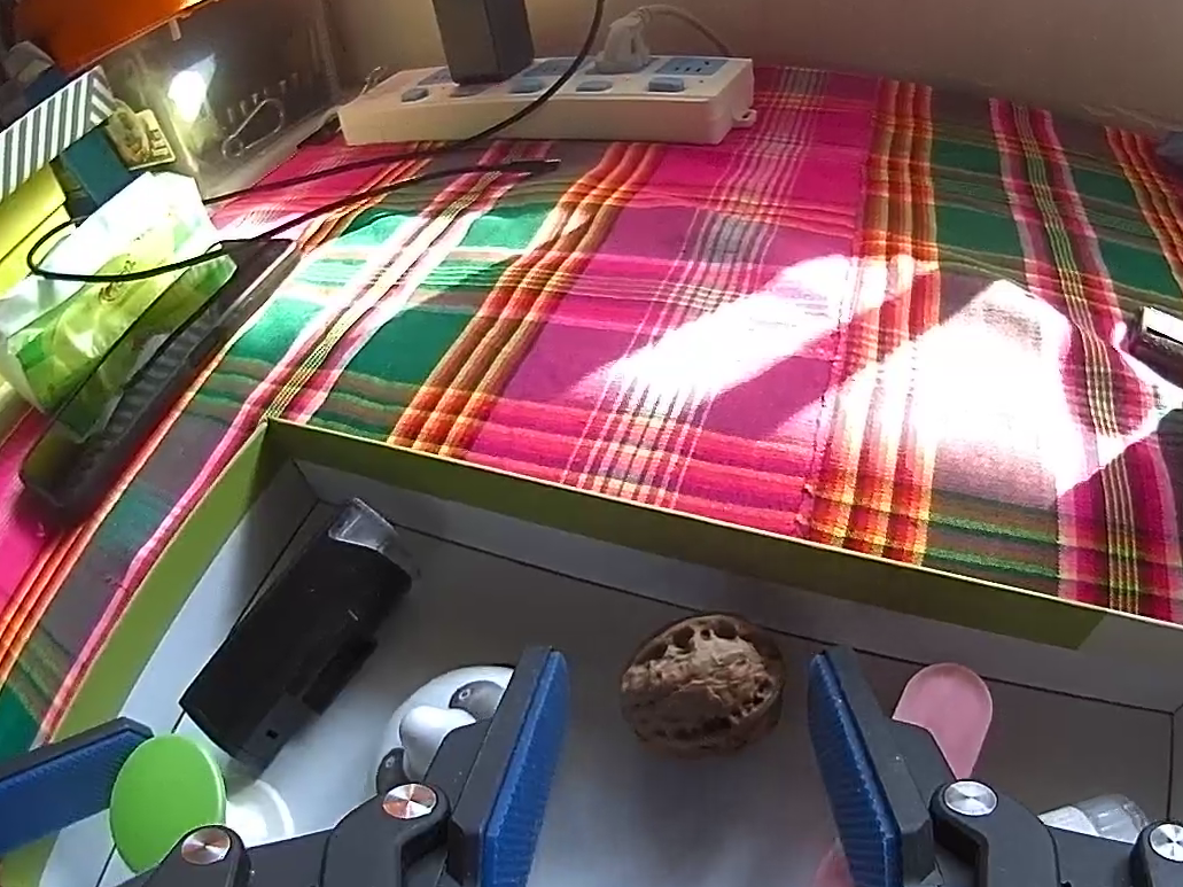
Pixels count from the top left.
The walnut is approximately 30 mm in width.
